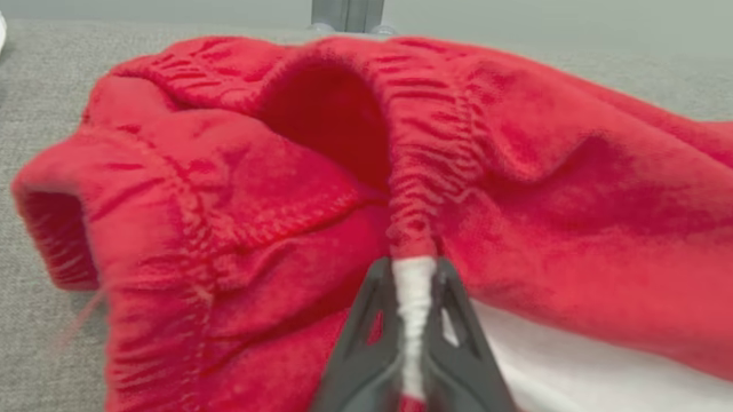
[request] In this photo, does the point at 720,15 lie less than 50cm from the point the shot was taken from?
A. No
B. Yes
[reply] A
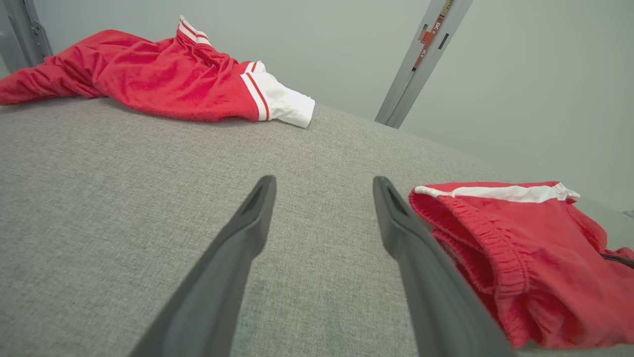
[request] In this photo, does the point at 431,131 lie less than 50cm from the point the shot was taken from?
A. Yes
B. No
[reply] B
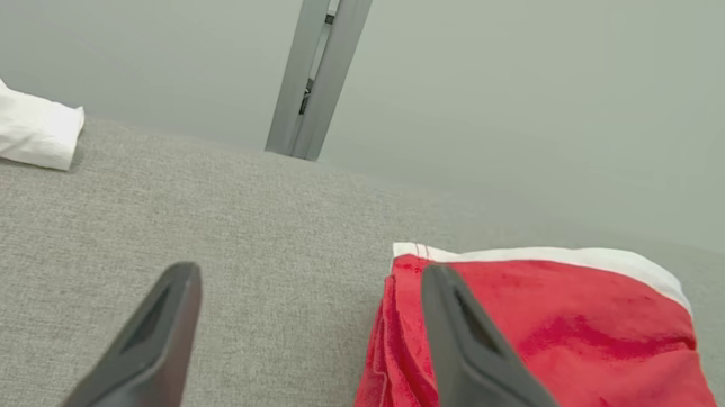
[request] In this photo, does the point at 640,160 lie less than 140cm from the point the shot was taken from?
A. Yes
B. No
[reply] A
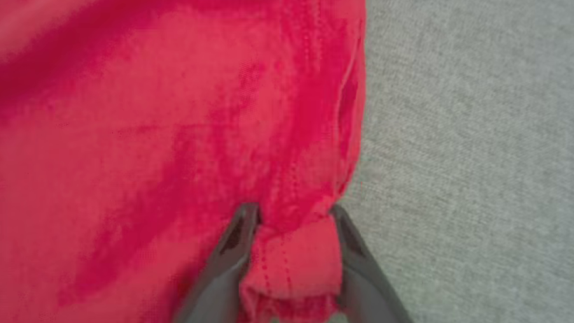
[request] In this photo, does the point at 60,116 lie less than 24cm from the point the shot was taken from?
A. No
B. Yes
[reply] B
